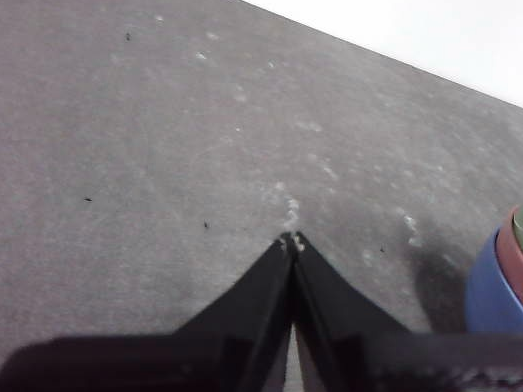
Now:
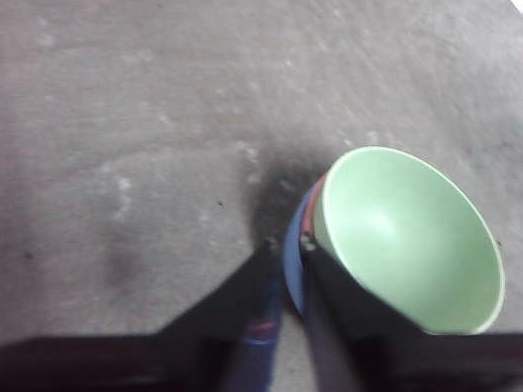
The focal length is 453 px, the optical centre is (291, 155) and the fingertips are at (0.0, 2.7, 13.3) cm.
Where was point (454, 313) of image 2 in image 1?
out of view
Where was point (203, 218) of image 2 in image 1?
[366, 256]
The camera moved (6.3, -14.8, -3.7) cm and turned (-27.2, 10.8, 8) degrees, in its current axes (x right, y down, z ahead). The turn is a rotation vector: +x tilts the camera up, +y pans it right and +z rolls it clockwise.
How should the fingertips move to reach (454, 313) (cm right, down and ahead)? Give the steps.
In image 1: out of view, so can't triangulate
Depth ~ 34.0 cm
Right of the camera = (x - centre x) * depth / focal length = (454 - 291) * 34.0 / 453 = 12.2 cm
Down from the camera = (y - centre y) * depth / focal length = (313 - 155) * 34.0 / 453 = 11.9 cm
From the fingertips = (right, down, depth) - fingertips = (12.2, 11.9, 34.0) - (0.0, 2.7, 13.3) = (12.2, 9.2, 20.7) cm
Between the fingers? no
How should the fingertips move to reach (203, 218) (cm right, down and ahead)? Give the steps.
In image 1: (366, 256)
Lens distortion: small
With the camera's turn undone = (366, 256) rotated by (27.2, -10.8, -8) degrees = (277, 31)
Disparity in y = 31 - 218 = -187 px
Pixels from centre = 31 - 155 = -124 px
Depth = (focal length * move down - pixels from centre * move ahead) / disparity = (453 * (-14.8) - (-124) * (-3.7)) / (-187) = (-6704.4 - 458.8) / (-187) = -7163.2 / (-187) = 38.3 cm
Right of the camera = (x - centre x) * depth / focal length = (203 - 291) * 38.3 / 453 = -7.4 cm
Down from the camera = (y - centre y) * depth / focal length = (218 - 155) * 38.3 / 453 = 5.3 cm
From the fingertips = (right, down, depth) - fingertips = (-7.4, 5.3, 38.3) - (0.0, 2.7, 13.3) = (-7.4, 2.6, 25.0) cm
Between the fingers? no
